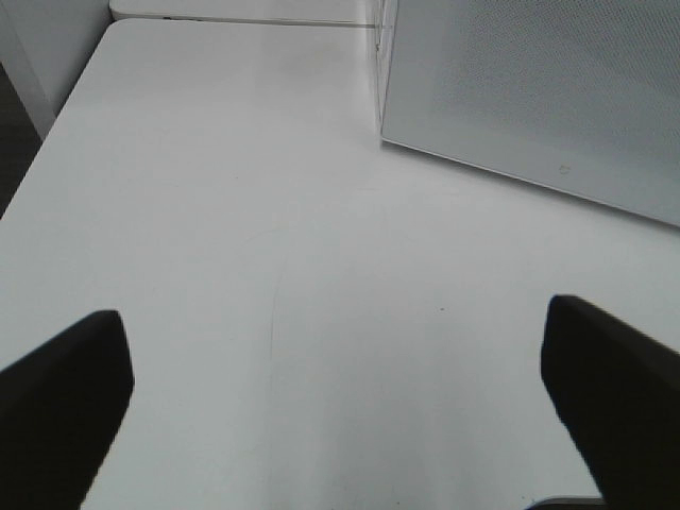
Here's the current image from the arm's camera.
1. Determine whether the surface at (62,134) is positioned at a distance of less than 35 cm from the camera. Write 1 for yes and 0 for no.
0
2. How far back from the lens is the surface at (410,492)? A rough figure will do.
34 cm
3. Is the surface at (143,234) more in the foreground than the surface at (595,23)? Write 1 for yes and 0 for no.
0
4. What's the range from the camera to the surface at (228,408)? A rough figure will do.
36 cm
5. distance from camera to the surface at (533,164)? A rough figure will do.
49 cm
